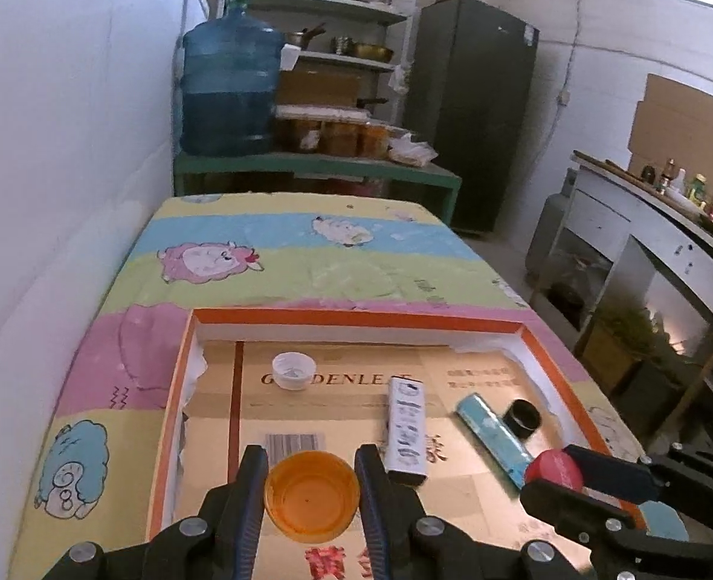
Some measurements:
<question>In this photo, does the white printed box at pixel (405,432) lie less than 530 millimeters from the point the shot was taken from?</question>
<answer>Yes</answer>
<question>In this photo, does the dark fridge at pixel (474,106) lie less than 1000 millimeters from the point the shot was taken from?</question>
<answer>No</answer>
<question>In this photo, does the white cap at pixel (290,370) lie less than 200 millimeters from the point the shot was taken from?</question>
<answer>No</answer>
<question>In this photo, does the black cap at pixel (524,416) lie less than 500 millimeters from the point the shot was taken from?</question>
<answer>Yes</answer>
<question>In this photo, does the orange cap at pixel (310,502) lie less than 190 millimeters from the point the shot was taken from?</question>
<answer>Yes</answer>
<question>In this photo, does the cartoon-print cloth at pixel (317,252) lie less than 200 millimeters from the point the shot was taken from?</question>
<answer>No</answer>
